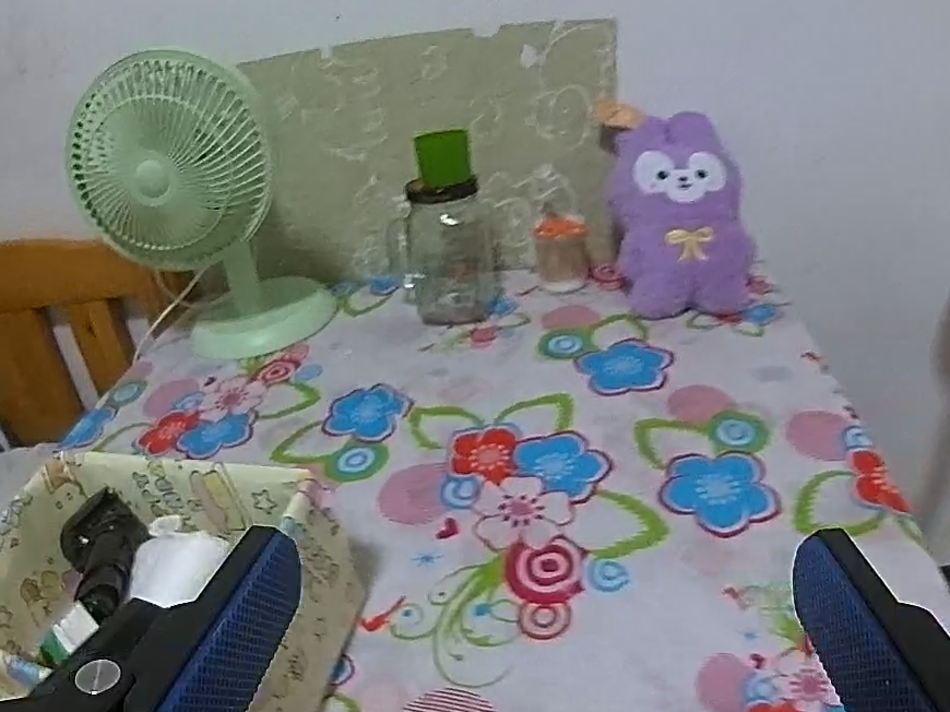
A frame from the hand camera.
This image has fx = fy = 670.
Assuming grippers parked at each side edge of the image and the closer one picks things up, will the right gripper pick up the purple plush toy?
yes
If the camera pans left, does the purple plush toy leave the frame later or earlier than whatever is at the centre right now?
earlier
